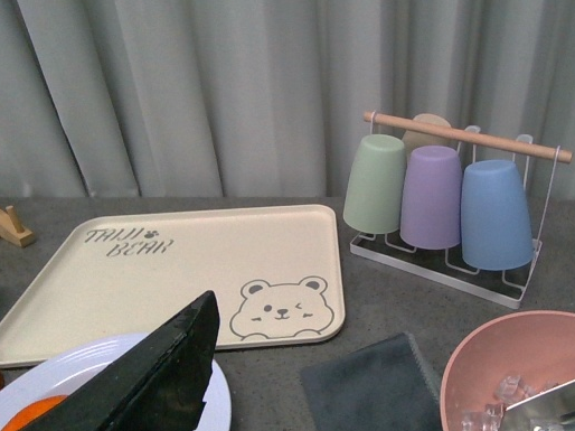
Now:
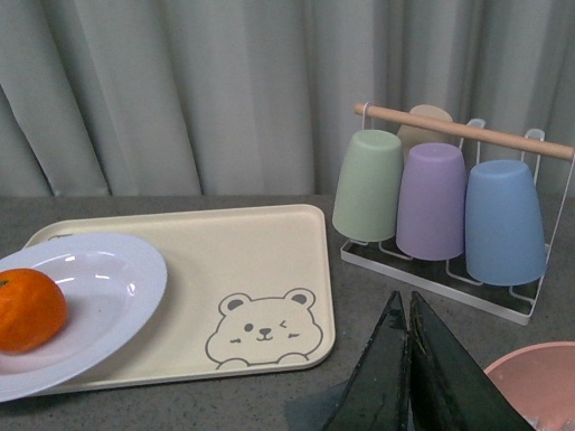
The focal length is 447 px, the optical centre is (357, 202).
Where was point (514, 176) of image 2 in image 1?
[502, 172]
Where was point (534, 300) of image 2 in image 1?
[524, 287]
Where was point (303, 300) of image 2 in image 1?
[316, 286]
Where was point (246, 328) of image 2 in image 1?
[266, 309]
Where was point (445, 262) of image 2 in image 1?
[444, 253]
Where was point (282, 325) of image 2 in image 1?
[297, 306]
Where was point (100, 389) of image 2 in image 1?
hidden
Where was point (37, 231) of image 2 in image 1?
[77, 226]
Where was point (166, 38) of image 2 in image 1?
[196, 54]
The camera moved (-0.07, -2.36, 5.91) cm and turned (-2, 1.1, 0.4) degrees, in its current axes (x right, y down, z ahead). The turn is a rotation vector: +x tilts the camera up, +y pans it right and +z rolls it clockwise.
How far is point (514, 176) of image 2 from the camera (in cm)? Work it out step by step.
Same point in image 1: (502, 172)
Lens distortion: small
Without the rotation = (502, 172) rotated by (2, -1.1, -0.4) degrees = (493, 156)
Disparity in x = 493 - 514 = -21 px
Pixels from centre = 493 - 357 = 136 px
Depth = (focal length * move right - pixels from centre * move ahead) / disparity = (447 * (-0.07) - 136 * 5.91) / (-21) = (-31.29 - 803.76) / (-21) = -835.05 / (-21) = 39.8 cm
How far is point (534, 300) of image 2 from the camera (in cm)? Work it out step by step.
Same point in image 1: (524, 287)
Lens distortion: small
Without the rotation = (524, 287) rotated by (2, -1.1, -0.4) degrees = (514, 269)
Disparity in y = 269 - 300 = -31 px
Pixels from centre = 269 - 202 = 67 px
Depth = (focal length * move down - pixels from centre * move ahead) / disparity = (447 * (-2.36) - 67 * 5.91) / (-31) = (-1054.92 - 395.97) / (-31) = -1450.89 / (-31) = 46.8 cm
